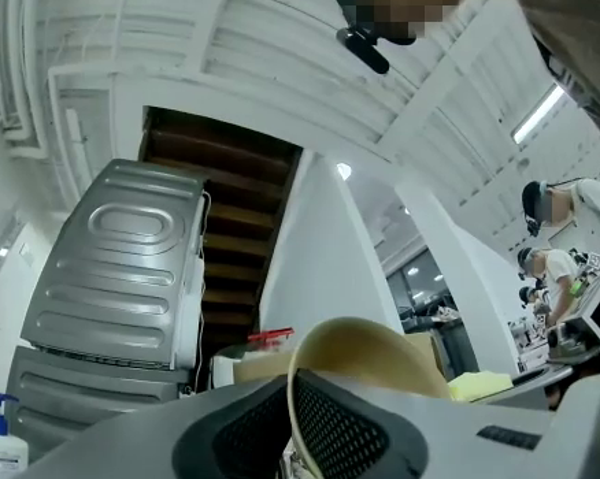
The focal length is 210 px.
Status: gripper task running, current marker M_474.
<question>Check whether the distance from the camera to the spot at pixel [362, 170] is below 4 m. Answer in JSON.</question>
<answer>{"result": true}</answer>
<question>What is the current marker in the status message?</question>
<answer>The current marker is M_474.</answer>
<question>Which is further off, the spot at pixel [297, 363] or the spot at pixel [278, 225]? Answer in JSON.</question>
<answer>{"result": "spot at pixel [278, 225]"}</answer>
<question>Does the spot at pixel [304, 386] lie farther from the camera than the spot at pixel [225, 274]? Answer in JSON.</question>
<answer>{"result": false}</answer>
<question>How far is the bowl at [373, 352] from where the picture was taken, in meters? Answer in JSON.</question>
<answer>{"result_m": 0.13}</answer>
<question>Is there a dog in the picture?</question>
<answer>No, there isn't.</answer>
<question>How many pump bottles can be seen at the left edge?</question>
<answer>There is one pump bottle at the left edge.</answer>
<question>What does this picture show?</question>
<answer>A gripper holds a tan, curved, bowl-like object over a grey surface in a white-walled room, with stairs, a large grey metal unit and several people in the background.</answer>
